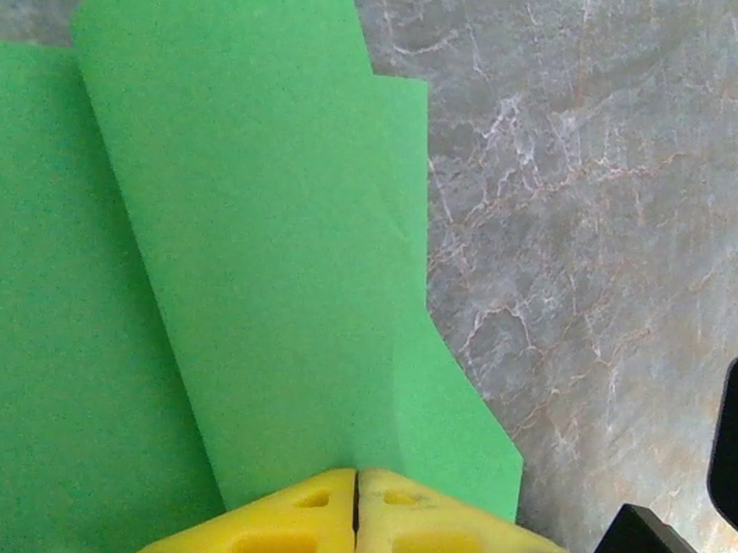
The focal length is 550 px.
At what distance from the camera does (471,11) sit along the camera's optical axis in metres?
0.114

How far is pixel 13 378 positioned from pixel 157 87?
38mm

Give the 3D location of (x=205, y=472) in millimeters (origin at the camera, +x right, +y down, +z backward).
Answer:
(-24, 29, -80)

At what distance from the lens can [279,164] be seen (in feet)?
0.243

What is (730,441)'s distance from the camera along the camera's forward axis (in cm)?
12.7

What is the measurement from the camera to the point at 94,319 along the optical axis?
0.222 ft

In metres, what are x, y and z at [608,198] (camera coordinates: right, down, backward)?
(0.070, -0.023, -0.163)

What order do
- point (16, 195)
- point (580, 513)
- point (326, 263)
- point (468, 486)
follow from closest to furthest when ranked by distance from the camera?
point (16, 195) < point (326, 263) < point (468, 486) < point (580, 513)

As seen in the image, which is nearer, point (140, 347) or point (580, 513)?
point (140, 347)

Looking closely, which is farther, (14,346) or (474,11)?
(474,11)

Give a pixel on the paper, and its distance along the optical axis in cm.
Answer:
(252,237), 7.3 cm

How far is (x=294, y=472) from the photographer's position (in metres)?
0.083

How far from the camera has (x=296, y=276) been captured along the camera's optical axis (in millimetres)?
78

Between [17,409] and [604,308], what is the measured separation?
0.156 m

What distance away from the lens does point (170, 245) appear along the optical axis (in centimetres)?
6.8

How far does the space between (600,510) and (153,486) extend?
6.47 inches

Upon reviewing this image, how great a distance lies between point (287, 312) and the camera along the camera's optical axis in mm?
78
